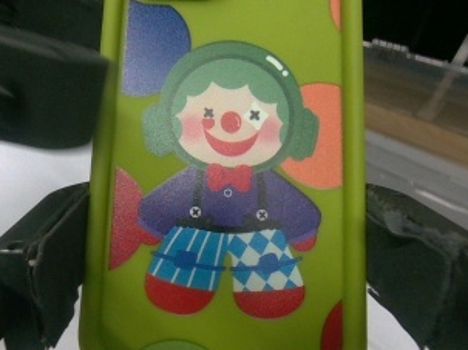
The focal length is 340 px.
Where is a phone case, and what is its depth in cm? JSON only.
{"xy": [226, 281], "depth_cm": 8.2}
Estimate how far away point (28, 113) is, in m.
0.071
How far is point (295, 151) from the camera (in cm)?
8.4
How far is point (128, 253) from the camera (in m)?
0.083
